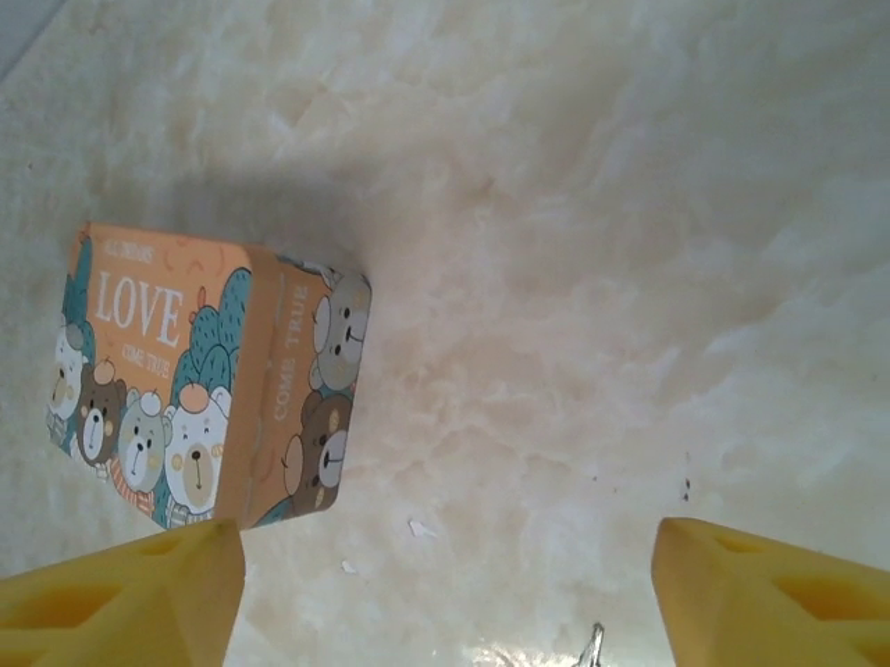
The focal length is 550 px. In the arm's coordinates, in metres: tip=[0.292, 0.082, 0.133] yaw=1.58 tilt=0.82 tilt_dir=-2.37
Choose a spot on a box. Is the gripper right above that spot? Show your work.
Box: at (209, 355)
Spot straight below the gripper: (652, 469)
Offset right in the image ≈ -0.154 m
Offset up in the image ≈ 0.043 m
Image right, in the arm's axes = (cos(yaw), sin(yaw)) = (cos(1.58), sin(1.58)) = (-0.009, 1.000)
Image up, in the arm's axes = (-sin(yaw), cos(yaw)) = (-1.000, -0.009)
Move = offset right × image right + offset up × image up = -0.154 × (-0.009, 1.000) + 0.043 × (-1.000, -0.009) = (-0.042, -0.154) m
New position = tip + move = (0.292, 0.082) + (-0.042, -0.154) = (0.250, -0.072) m
Distance to move = √((-0.042)² + (-0.154)²) = 0.160 m
Lined up (within 0.02 m)? 0.160 ≥ 0.02, so no
